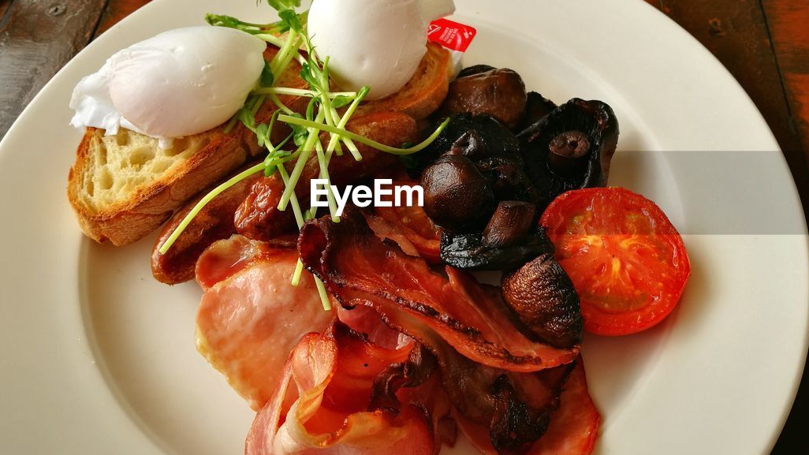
real length of the poached egg located at <171, 83> (centimetres): 8
the sourdough toast located at <200, 160> length (centimetres): 16
estimated depth of the sourdough toast located at <200, 160> (centimetres): 42
